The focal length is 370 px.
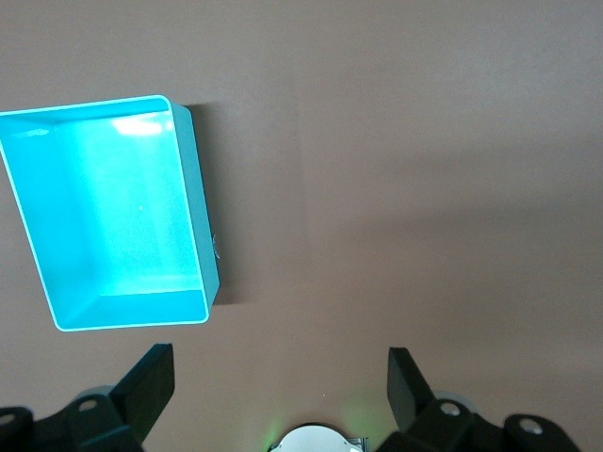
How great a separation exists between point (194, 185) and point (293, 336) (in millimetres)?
315

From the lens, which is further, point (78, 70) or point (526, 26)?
point (78, 70)

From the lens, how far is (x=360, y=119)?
551 mm

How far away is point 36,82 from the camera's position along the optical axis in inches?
21.83

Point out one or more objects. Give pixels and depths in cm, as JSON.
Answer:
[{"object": "turquoise bin", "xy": [112, 213], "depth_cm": 60.5}]

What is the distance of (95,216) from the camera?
607 millimetres

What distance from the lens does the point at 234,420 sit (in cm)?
70.8

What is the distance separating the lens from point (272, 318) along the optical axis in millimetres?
646

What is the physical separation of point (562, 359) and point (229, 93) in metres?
0.728

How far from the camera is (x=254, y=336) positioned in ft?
2.154

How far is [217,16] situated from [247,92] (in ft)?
0.366

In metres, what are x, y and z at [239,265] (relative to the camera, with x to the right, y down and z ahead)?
(-0.110, 0.059, 0.621)

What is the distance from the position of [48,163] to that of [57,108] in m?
0.134

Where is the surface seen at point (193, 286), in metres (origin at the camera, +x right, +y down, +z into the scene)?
(-0.193, 0.099, 0.634)

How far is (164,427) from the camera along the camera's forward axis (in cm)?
71.9

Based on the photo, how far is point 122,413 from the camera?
114 mm

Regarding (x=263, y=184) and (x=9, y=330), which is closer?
(x=263, y=184)
